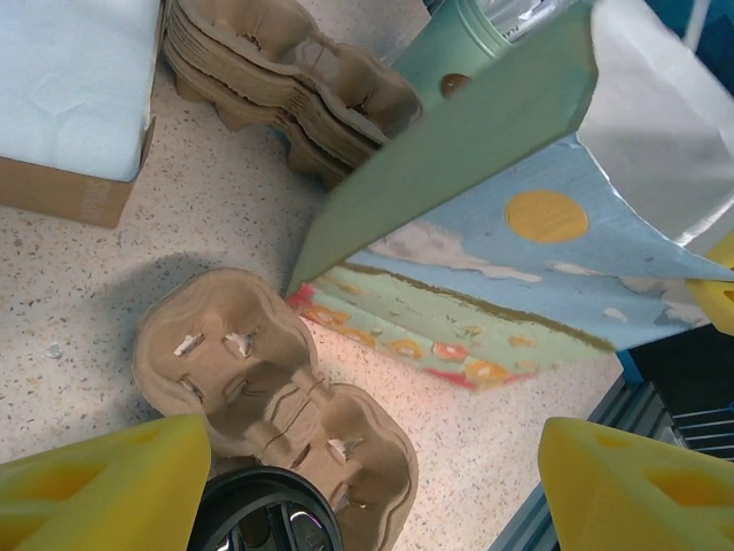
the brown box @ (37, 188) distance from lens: 10 inches
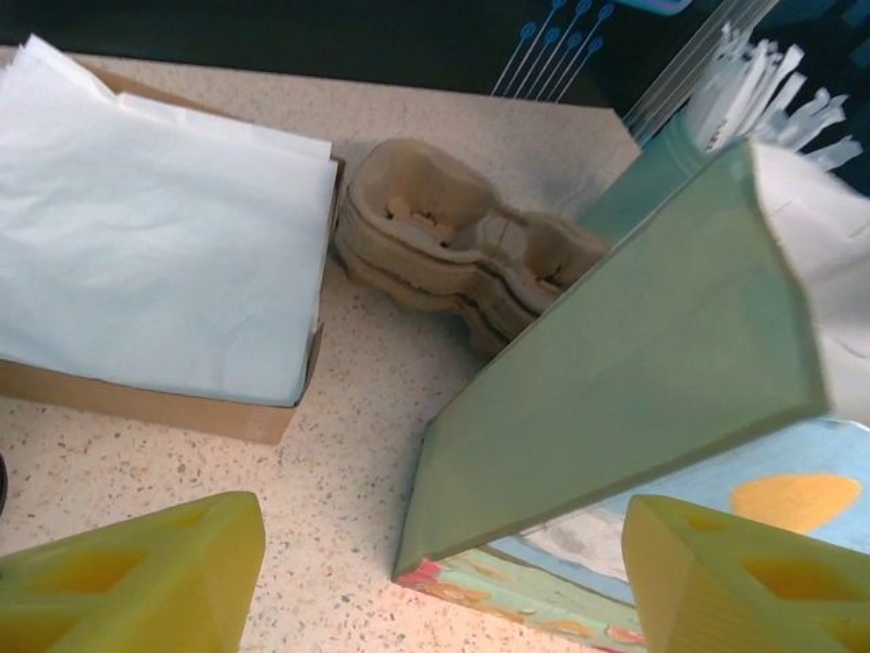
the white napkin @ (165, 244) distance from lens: 12 inches
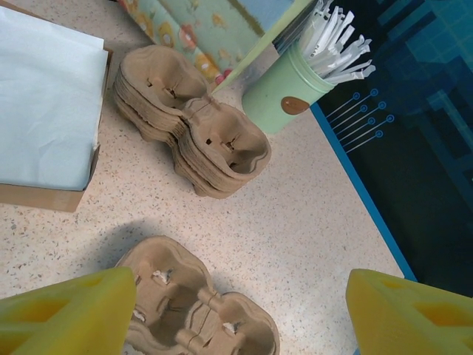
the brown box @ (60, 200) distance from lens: 11 inches
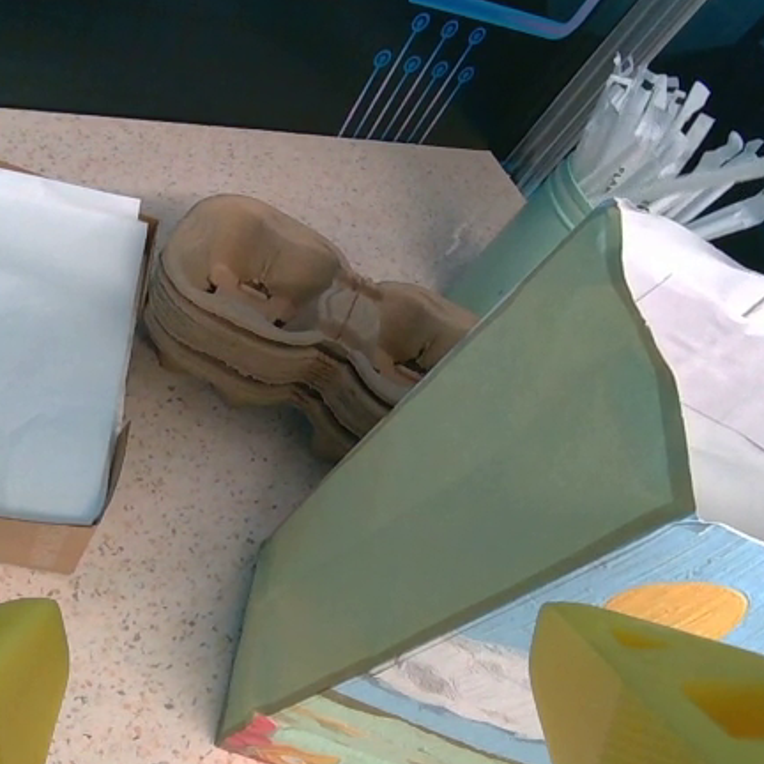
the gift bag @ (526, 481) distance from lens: 7 inches
